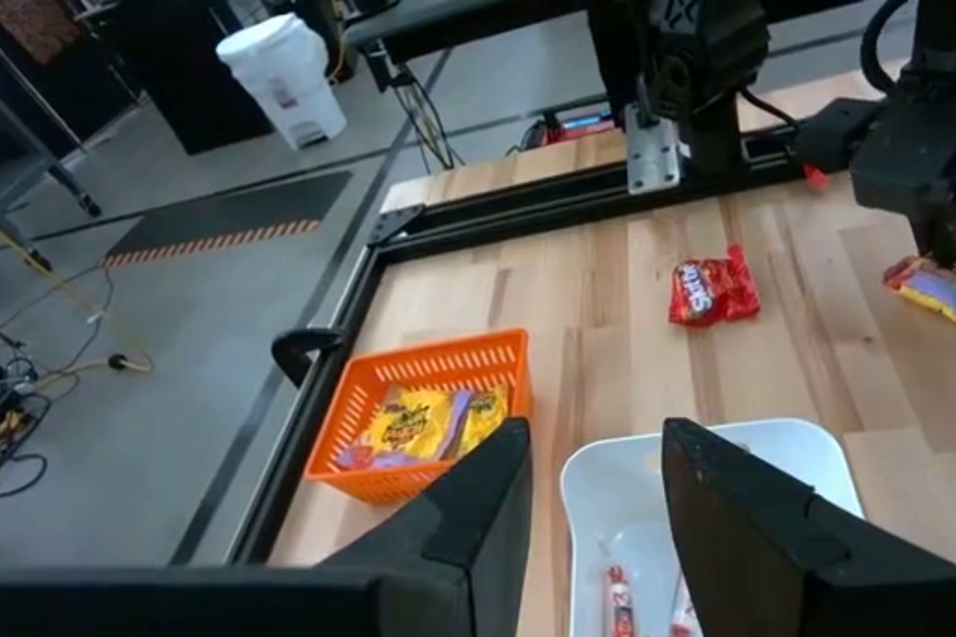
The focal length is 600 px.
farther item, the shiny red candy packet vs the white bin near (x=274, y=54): white bin
